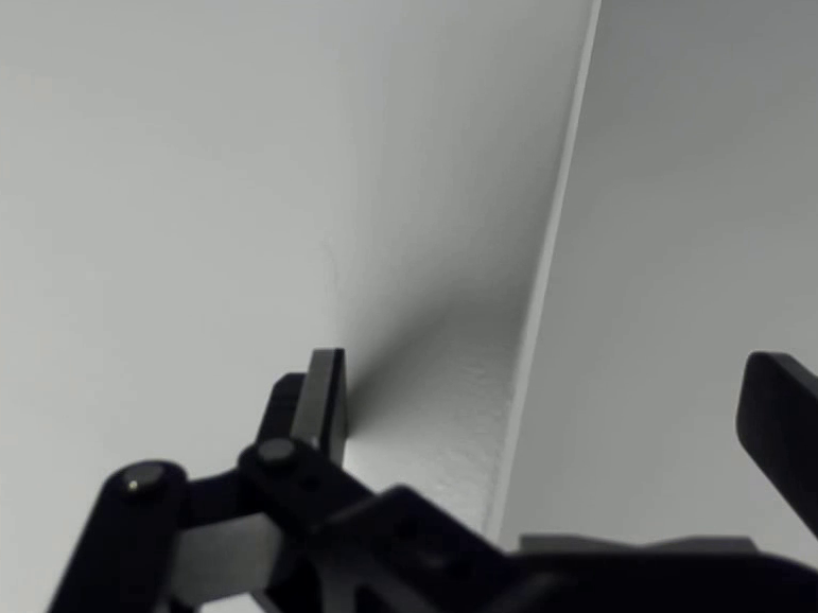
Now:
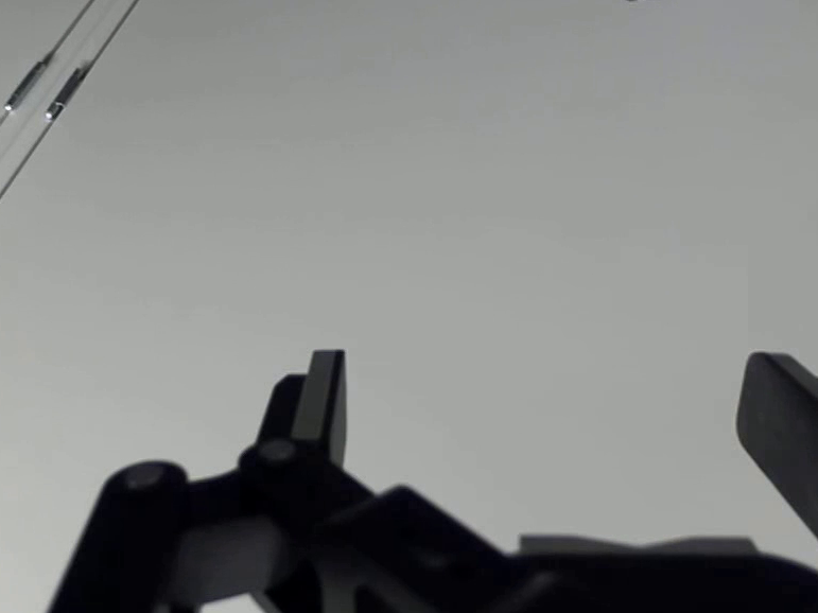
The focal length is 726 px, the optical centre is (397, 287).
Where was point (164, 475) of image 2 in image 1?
on the gripper
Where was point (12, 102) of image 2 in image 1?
out of view
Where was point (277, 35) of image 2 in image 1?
out of view
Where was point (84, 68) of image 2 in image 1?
out of view
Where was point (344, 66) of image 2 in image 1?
out of view
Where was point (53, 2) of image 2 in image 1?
out of view
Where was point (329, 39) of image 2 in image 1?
out of view
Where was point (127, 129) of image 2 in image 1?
out of view
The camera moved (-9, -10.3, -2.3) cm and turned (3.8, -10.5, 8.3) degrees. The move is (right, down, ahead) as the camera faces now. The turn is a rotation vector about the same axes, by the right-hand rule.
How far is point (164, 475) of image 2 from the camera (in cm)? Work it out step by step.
Match in image 1: it moves with the camera, so can't triangulate
Depth ~ 11.1 cm
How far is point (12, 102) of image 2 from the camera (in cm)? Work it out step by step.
Match in image 1: out of view, so can't triangulate
Depth ~ 67.7 cm
